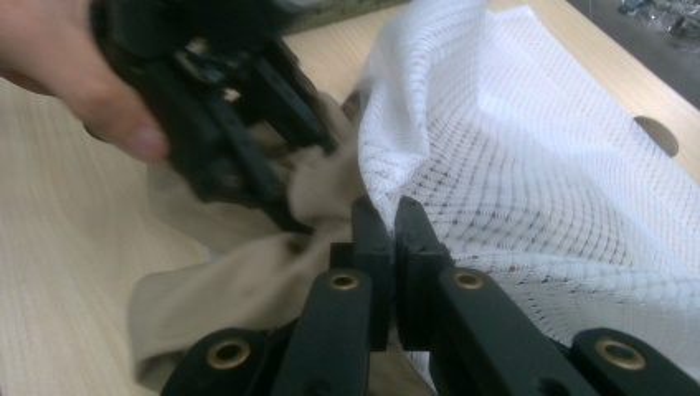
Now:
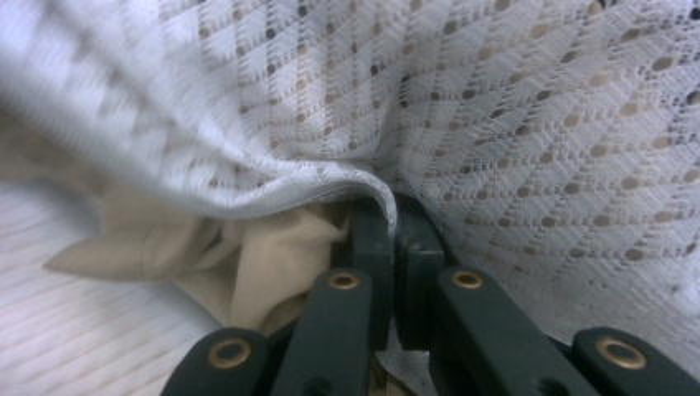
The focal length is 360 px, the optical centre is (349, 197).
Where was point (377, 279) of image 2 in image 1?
on the gripper
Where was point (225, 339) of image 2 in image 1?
on the gripper
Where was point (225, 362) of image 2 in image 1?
on the gripper
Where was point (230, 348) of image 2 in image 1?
on the gripper
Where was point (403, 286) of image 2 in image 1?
on the gripper
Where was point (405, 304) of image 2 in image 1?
on the gripper
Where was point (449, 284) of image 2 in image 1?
on the gripper
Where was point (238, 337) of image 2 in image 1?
on the gripper
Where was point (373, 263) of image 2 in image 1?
on the gripper
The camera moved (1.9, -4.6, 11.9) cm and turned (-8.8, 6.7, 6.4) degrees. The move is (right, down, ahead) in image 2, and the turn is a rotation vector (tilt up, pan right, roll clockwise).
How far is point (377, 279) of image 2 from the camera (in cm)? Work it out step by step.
In image 1: it moves with the camera, so can't triangulate
Depth: about 7.9 cm
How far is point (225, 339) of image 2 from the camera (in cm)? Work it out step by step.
In image 1: it moves with the camera, so can't triangulate
Depth: about 5.9 cm
